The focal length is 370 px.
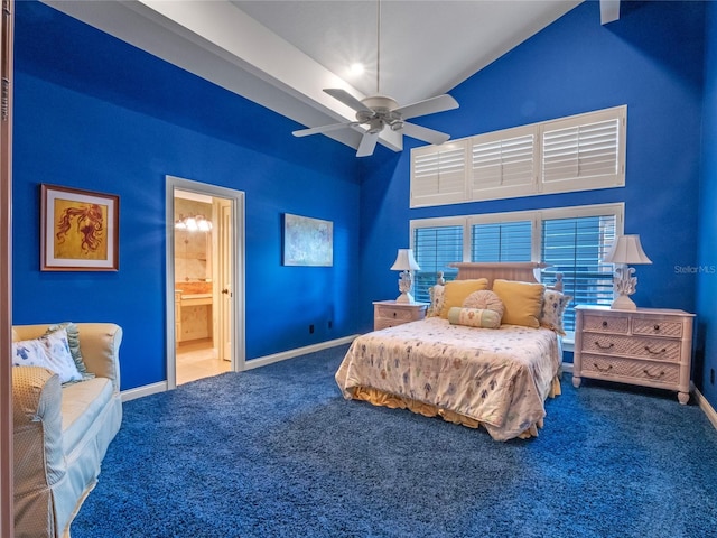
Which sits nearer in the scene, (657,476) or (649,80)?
(657,476)

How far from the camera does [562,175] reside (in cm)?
412

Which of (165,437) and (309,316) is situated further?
(309,316)

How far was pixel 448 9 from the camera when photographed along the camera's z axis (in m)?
3.51

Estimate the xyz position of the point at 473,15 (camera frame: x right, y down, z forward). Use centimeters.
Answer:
(114, -253, 368)

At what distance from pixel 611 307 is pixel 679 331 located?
526 millimetres

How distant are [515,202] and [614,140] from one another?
1110 millimetres

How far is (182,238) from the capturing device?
5.96 m

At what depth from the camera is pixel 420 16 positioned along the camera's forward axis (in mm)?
3508

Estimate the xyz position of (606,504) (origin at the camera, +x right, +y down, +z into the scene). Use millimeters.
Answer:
(1217, 1156, 1812)

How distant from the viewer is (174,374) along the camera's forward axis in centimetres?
356

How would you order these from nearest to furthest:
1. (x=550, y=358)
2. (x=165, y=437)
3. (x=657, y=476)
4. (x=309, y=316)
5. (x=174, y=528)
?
(x=174, y=528) < (x=657, y=476) < (x=165, y=437) < (x=550, y=358) < (x=309, y=316)

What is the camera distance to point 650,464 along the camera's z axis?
2170mm

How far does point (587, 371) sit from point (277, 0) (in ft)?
14.1

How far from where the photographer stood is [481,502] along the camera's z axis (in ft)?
6.02

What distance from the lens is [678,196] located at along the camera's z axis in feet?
11.7

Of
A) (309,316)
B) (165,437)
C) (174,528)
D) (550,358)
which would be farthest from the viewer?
(309,316)

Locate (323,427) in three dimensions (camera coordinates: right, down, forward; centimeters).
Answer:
(-26, 115, 269)

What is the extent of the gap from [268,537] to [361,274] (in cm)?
444

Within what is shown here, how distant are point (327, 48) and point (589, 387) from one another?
4185 mm

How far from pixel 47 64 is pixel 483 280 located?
422 centimetres

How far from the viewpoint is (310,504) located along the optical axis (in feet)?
5.95

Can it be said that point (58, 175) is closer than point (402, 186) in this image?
Yes
